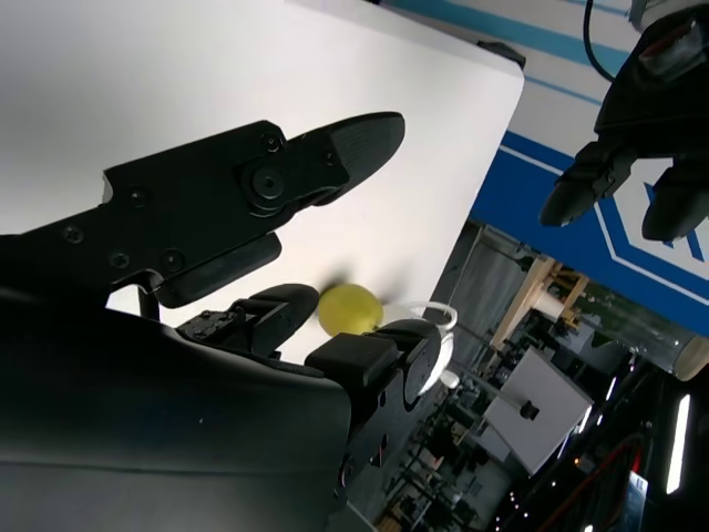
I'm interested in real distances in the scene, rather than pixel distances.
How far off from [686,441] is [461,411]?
6.149 ft

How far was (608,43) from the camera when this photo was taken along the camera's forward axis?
120.5 cm

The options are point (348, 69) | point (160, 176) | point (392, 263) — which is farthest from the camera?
point (392, 263)

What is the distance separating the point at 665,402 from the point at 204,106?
5129 mm

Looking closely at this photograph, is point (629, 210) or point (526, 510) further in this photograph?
point (526, 510)

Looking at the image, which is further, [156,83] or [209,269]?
[156,83]

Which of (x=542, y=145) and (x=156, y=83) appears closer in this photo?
(x=156, y=83)

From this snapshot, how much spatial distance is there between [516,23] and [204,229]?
5.143 feet

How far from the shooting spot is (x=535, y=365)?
6.009 feet

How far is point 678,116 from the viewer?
26.8 cm

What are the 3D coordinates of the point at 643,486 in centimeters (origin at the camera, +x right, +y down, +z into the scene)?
(234.6, 178.3, 354.6)

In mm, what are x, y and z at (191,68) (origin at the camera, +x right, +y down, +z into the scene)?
(-79, -96, 207)

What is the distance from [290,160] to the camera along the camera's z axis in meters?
0.088

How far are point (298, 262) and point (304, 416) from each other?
0.307 meters

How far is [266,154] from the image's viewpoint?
0.086 m

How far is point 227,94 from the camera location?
0.230 metres

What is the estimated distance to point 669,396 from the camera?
164.62 inches

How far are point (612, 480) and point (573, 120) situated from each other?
3903mm

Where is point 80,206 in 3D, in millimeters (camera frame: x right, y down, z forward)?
(-126, -28, 197)

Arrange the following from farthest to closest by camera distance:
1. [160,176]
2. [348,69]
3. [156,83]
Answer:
1. [348,69]
2. [156,83]
3. [160,176]

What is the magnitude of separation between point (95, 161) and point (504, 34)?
1.501 metres

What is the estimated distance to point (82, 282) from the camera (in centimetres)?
6.8

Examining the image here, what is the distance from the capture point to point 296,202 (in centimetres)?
9.1
